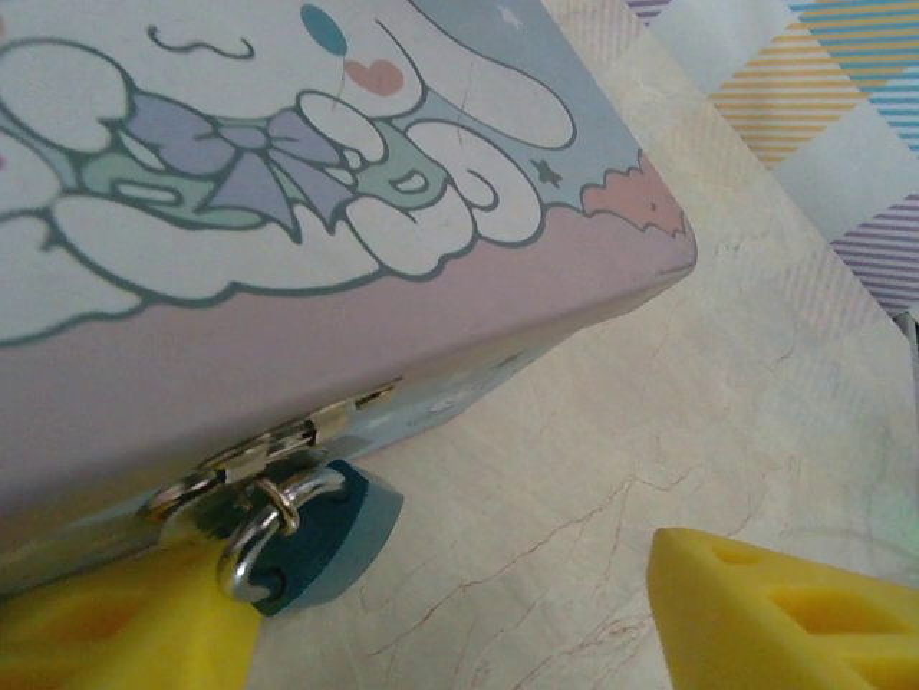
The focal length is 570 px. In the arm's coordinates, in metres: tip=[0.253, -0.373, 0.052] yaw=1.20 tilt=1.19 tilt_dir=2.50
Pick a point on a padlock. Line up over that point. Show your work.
Padlock: pixel (323, 539)
Going straight down, the gripper lands at: (366, 600)
Offset right in the image ≈ -0.021 m
Offset up in the image ≈ 0.002 m
Image right, in the arm's axes = (cos(yaw), sin(yaw)) = (cos(1.20), sin(1.20)) = (0.362, 0.932)
Image up, in the arm's axes = (-sin(yaw), cos(yaw)) = (-0.932, 0.362)
Move = offset right × image right + offset up × image up = -0.021 × (0.362, 0.932) + 0.002 × (-0.932, 0.362) = (-0.009, -0.019) m
Target = tip + move = (0.253, -0.373) + (-0.009, -0.019) = (0.244, -0.392) m
Length of the move = √((-0.009)² + (-0.019)²) = 0.021 m
Lined up to begin with (within 0.02 m)? 0.021 ≥ 0.02, so no
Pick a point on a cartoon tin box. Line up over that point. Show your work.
Cartoon tin box: pixel (287, 216)
Going straight down, the gripper lands at: (366, 600)
Offset right in the image ≈ -0.046 m
Offset up in the image ≈ 0.014 m
Image right, in the arm's axes = (cos(yaw), sin(yaw)) = (cos(1.20), sin(1.20)) = (0.362, 0.932)
Image up, in the arm's axes = (-sin(yaw), cos(yaw)) = (-0.932, 0.362)
Move = offset right × image right + offset up × image up = -0.046 × (0.362, 0.932) + 0.014 × (-0.932, 0.362) = (-0.030, -0.038) m
Target = tip + move = (0.253, -0.373) + (-0.030, -0.038) = (0.223, -0.411) m
Length of the move = √((-0.030)² + (-0.038)²) = 0.048 m
Lined up to begin with (within 0.02 m)? 0.048 ≥ 0.02, so no
